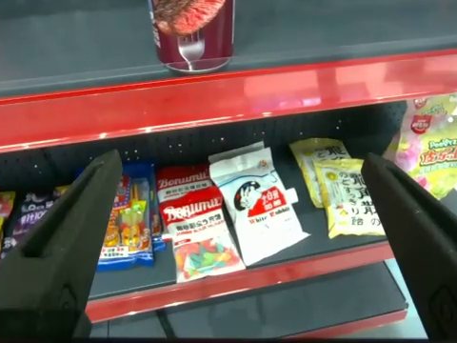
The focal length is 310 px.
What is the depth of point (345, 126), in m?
0.783
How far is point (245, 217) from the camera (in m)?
0.605
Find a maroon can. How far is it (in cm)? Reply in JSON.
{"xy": [192, 22], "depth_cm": 21.1}
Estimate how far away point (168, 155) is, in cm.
72.5
